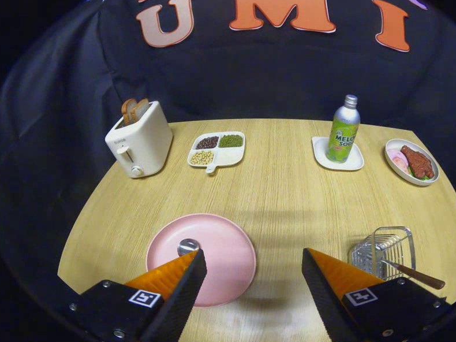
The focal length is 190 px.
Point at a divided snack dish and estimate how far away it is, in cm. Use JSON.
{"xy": [228, 154], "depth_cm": 50.0}
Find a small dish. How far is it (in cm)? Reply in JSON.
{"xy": [397, 142], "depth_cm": 47.0}
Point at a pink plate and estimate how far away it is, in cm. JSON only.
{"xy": [223, 240], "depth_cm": 32.6}
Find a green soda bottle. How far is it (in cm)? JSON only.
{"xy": [346, 121], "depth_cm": 35.9}
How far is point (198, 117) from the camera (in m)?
0.801
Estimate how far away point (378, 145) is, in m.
0.503
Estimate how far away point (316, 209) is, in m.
0.366
